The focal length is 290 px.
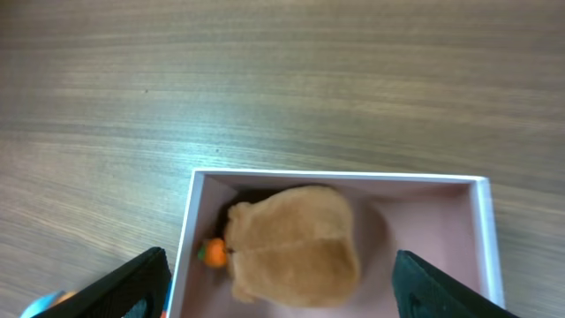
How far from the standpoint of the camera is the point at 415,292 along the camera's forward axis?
3.12 inches

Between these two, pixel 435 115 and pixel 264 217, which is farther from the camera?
pixel 435 115

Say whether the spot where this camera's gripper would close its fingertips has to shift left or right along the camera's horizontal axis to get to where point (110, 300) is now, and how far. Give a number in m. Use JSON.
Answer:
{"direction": "left", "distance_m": 0.038}

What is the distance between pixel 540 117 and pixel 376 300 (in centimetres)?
21.6

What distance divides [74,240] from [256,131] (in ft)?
0.82

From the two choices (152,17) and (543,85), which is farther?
(152,17)

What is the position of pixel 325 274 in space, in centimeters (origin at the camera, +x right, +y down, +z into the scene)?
(3.0, 7.6, 18.6)

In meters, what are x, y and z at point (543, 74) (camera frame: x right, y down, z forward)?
(0.243, -0.077, 0.261)

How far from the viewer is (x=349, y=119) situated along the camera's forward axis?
29.5cm

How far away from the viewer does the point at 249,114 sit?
327mm

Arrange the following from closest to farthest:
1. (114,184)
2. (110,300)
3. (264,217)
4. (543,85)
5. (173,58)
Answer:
(110,300)
(264,217)
(543,85)
(114,184)
(173,58)

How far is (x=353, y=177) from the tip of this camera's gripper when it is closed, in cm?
11.2

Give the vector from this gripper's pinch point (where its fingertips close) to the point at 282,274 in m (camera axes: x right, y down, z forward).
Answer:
(0.002, 0.042, 0.095)

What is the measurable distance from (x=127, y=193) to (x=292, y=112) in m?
0.21

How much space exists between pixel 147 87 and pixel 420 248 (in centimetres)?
36.9

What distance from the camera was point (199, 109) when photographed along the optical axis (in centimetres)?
34.7

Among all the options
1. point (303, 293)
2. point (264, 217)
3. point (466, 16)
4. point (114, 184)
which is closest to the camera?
point (303, 293)

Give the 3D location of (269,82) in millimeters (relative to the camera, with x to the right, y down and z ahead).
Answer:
(-12, -88, 334)

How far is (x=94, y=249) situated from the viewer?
32.4 centimetres

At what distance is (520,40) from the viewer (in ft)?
0.91

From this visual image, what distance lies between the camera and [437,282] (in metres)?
0.07

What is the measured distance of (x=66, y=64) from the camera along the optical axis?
439mm

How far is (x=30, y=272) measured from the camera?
0.34 m

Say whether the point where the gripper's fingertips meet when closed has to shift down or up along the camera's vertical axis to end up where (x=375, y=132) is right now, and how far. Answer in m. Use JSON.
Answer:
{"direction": "up", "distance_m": 0.061}

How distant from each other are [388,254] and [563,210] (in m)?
0.14

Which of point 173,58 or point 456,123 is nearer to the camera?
point 456,123

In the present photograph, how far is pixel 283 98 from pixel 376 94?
0.10m
